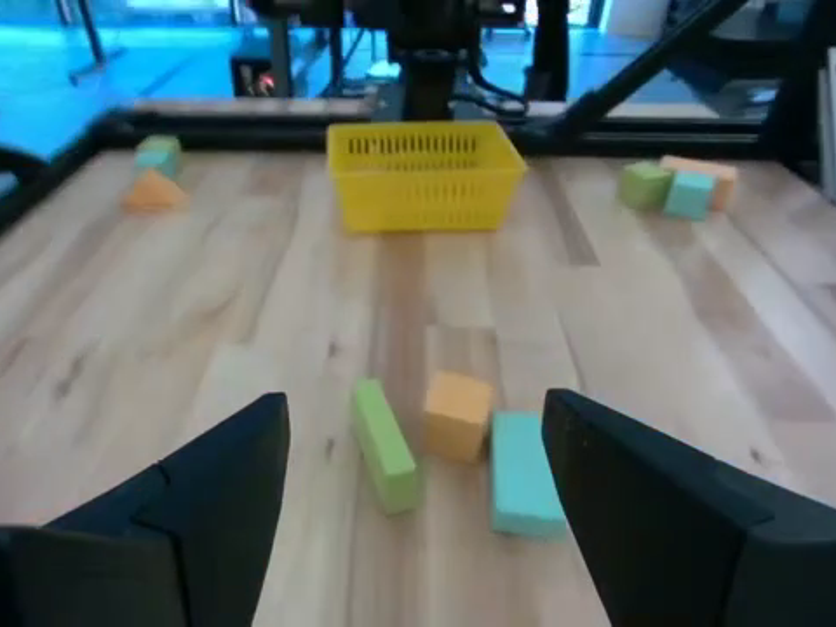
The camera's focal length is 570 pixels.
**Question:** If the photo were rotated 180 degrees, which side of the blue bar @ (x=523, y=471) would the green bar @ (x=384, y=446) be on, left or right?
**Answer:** right

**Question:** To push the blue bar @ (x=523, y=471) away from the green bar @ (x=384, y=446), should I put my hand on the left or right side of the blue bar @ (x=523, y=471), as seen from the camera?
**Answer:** left

